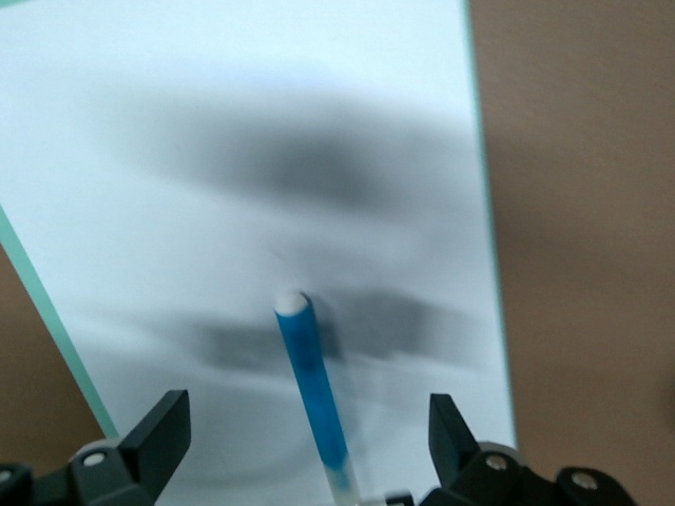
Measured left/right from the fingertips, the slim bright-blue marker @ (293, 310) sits 1.0 centimeters left.
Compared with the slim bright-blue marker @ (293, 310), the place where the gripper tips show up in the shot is lower.
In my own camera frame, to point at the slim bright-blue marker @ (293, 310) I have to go up.
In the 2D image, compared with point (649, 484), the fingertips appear higher.
